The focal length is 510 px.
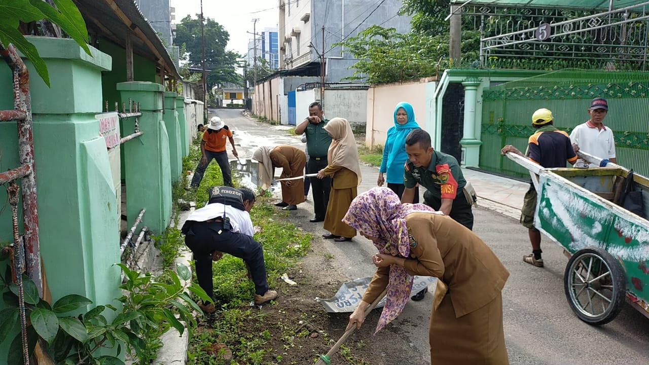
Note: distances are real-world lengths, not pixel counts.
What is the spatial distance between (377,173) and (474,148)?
2416 millimetres

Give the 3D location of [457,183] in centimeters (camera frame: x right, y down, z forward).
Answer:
(112, 1, 430)

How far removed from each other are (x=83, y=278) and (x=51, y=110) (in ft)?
2.46

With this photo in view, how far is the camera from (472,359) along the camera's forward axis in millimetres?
2768

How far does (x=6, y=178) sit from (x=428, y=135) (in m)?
2.99

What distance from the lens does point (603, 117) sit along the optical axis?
237 inches

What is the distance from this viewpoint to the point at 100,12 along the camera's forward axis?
4.93 meters

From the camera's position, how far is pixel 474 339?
275cm

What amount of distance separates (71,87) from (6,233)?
660mm

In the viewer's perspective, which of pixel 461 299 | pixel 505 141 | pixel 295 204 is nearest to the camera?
pixel 461 299

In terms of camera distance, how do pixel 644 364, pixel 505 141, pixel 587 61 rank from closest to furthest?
pixel 644 364
pixel 505 141
pixel 587 61

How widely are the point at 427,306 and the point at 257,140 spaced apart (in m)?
19.0

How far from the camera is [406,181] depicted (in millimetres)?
4637

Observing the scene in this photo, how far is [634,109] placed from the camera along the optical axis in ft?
27.7

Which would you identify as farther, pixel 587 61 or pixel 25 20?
pixel 587 61

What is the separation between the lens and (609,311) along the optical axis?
3.82 m

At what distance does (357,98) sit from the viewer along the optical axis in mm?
25969

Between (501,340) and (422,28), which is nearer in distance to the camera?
(501,340)

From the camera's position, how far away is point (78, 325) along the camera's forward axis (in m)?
2.03

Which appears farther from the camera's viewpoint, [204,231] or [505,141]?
[505,141]

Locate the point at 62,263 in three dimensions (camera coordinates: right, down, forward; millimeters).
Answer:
(-1153, 358, 2246)

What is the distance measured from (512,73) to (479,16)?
436 cm

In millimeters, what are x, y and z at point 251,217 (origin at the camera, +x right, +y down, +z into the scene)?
(-1078, 522, 7574)
